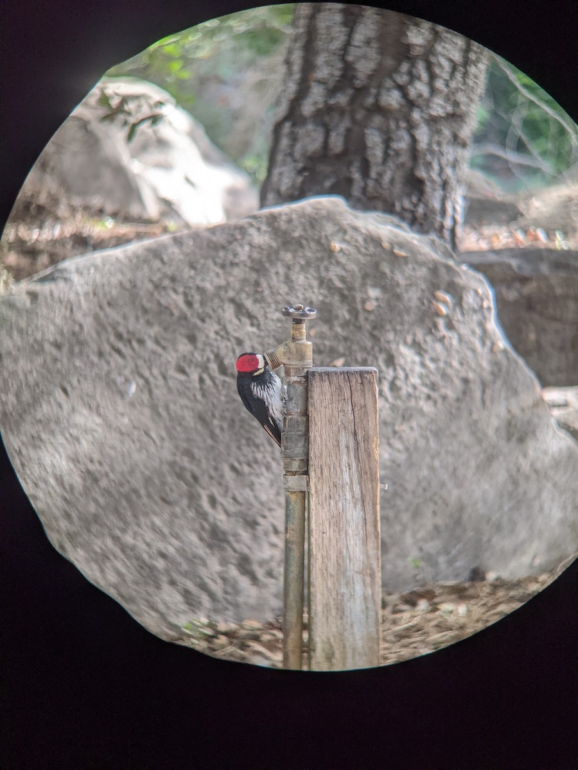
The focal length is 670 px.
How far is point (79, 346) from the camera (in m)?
1.25
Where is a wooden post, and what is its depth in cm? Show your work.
Pixel: (343, 520)
Edges: (343, 369), (345, 667)
Apparent span = sqrt((345 - 343)^2 + (667 - 369)^2) = 298 px
Actual span ≈ 43.9 cm
Depth = focal length * actual span / apparent span = 670 * 43.9 / 298 = 98.7 cm
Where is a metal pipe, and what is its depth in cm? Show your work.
Pixel: (293, 477)
Edges: (293, 668), (296, 305)
Apparent span = sqrt((296 - 293)^2 + (668 - 305)^2) = 363 px
Actual span ≈ 53.1 cm
Depth = focal length * actual span / apparent span = 670 * 53.1 / 363 = 98.0 cm
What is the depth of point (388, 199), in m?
1.29
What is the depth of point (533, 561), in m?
1.26
